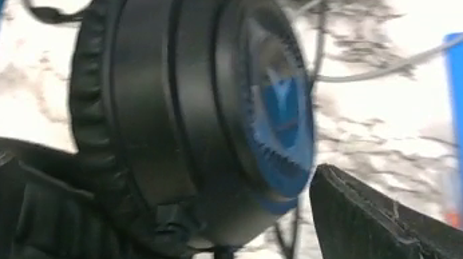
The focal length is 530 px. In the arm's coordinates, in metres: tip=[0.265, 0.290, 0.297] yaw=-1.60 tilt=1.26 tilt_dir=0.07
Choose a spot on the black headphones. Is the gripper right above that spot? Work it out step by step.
Black headphones: at (193, 110)
Where the gripper would land: (159, 180)
Offset right in the image ≈ 0.014 m
Offset up in the image ≈ 0.015 m
Image right, in the arm's axes = (cos(yaw), sin(yaw)) = (cos(-1.60), sin(-1.60)) = (-0.029, -1.000)
Image up, in the arm's axes = (-sin(yaw), cos(yaw)) = (1.000, -0.029)
Move = offset right × image right + offset up × image up = 0.014 × (-0.029, -1.000) + 0.015 × (1.000, -0.029) = (0.015, -0.014) m
Target = tip + move = (0.265, 0.290) + (0.015, -0.014) = (0.280, 0.276) m
Distance to move = √(0.015² + (-0.014)²) = 0.021 m
Lined up (within 0.02 m)? 0.021 ≥ 0.02, so no
